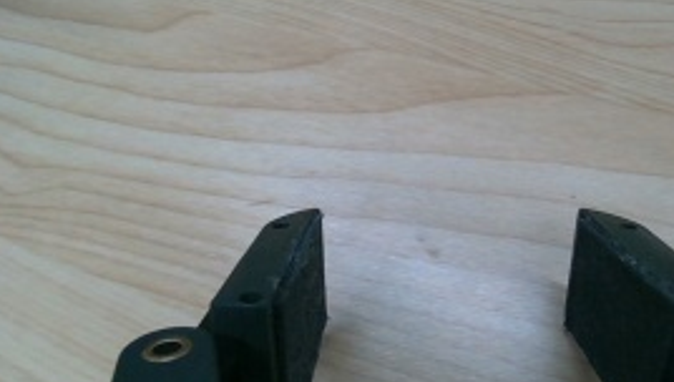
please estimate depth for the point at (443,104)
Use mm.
138 millimetres.
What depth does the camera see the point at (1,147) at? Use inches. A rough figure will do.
6 inches.
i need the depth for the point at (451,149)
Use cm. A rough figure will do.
13 centimetres.
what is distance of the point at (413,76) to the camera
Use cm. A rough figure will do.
14 centimetres.
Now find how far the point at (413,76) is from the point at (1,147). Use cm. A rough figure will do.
11 centimetres.
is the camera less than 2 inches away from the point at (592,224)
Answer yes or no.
No.
